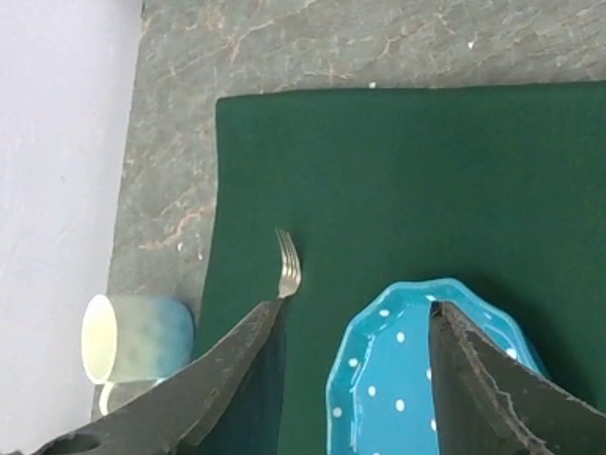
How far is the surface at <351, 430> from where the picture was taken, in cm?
49.8
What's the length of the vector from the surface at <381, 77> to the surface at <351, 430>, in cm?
27.0
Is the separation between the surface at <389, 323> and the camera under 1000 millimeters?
Yes.
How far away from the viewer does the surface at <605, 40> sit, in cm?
38.3
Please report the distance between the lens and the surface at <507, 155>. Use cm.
41.3
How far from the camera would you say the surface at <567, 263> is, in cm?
38.3
